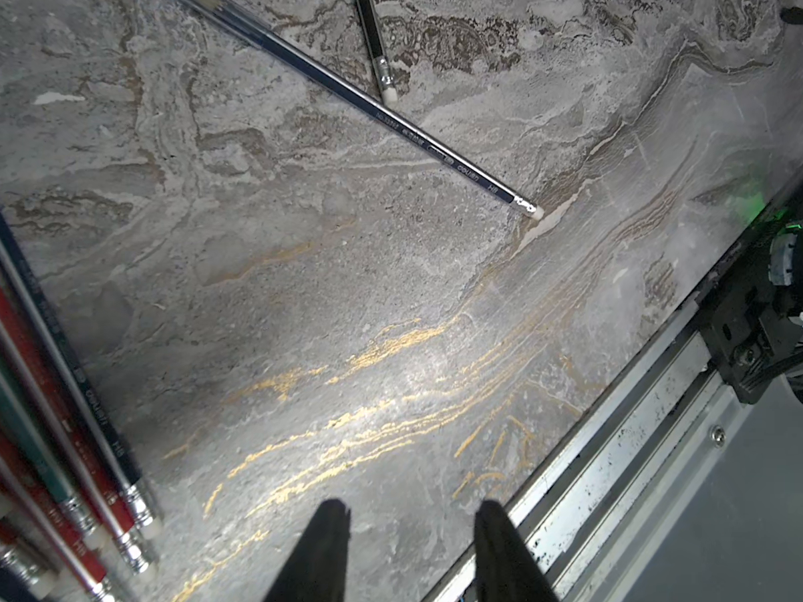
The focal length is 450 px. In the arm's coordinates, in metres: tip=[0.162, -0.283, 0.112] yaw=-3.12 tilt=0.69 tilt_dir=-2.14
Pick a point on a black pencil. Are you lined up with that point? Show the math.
Black pencil: at (361, 2)
Going straight down, the gripper lands at: (313, 430)
Offset right in the picture ≈ 0.018 m
Offset up in the picture ≈ 0.176 m
Picture right, in the arm's axes = (cos(yaw), sin(yaw)) = (cos(-3.12), sin(-3.12)) = (-1.000, -0.022)
Picture up, in the arm's axes = (-sin(yaw), cos(yaw)) = (0.022, -1.000)
Move = offset right × picture right + offset up × picture up = 0.018 × (-1.000, -0.022) + 0.176 × (0.022, -1.000) = (-0.014, -0.176) m
New position = tip + move = (0.162, -0.283) + (-0.014, -0.176) = (0.148, -0.459) m
Distance to move = √((-0.014)² + (-0.176)²) = 0.177 m
Lined up (within 0.02 m)? 0.177 ≥ 0.02, so no
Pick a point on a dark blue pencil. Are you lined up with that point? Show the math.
Dark blue pencil: at (339, 81)
Going straight down, the gripper lands at: (313, 430)
Offset right in the picture ≈ 0.008 m
Offset up in the picture ≈ 0.139 m
Picture right, in the arm's axes = (cos(yaw), sin(yaw)) = (cos(-3.12), sin(-3.12)) = (-1.000, -0.022)
Picture up, in the arm's axes = (-sin(yaw), cos(yaw)) = (0.022, -1.000)
Move = offset right × picture right + offset up × picture up = 0.008 × (-1.000, -0.022) + 0.139 × (0.022, -1.000) = (-0.005, -0.139) m
New position = tip + move = (0.162, -0.283) + (-0.005, -0.139) = (0.157, -0.422) m
Distance to move = √((-0.005)² + (-0.139)²) = 0.139 m
Lined up (within 0.02 m)? 0.139 ≥ 0.02, so no
